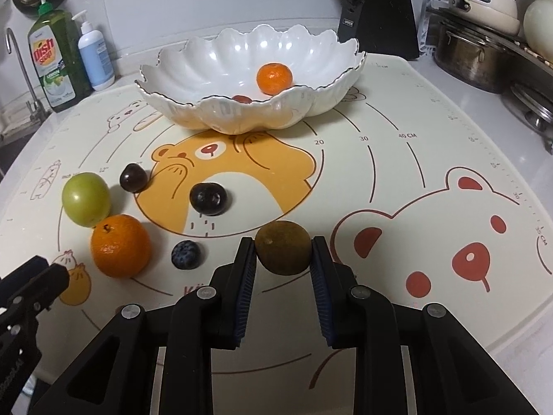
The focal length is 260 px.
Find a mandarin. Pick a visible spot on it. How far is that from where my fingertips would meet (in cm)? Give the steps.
Where the fingertips would meet: pixel (284, 247), depth ≈ 12.9 cm
Mandarin: pixel (274, 78), depth ≈ 29.4 cm
Forward = object depth - fingertip depth = 29.4 - 12.9 = 16.5 cm
Right of the fingertips ≈ -1.0 cm
Down from the fingertips ≈ -15.5 cm
Straight-line distance = √(forward² + right² + down²) = √(16.5² + (-1.0)² + (-15.5)²) = 22.7 cm
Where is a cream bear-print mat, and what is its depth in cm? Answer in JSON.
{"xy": [423, 182], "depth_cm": 21.2}
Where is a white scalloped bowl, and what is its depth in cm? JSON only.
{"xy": [237, 118], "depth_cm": 21.0}
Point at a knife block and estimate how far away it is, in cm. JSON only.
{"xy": [378, 8], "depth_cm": 36.9}
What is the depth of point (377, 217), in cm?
18.8
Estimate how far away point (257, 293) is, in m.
0.149
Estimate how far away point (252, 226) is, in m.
0.187
